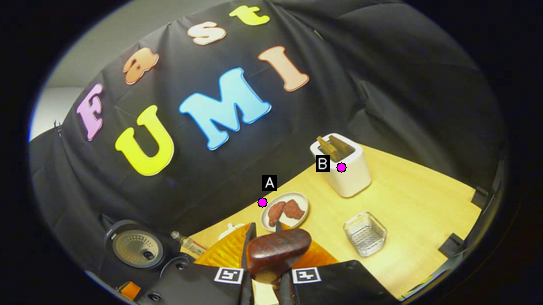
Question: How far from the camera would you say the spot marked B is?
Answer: 42.6cm

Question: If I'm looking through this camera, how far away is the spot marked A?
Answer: 73.2cm

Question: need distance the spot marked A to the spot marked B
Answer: 45.2cm

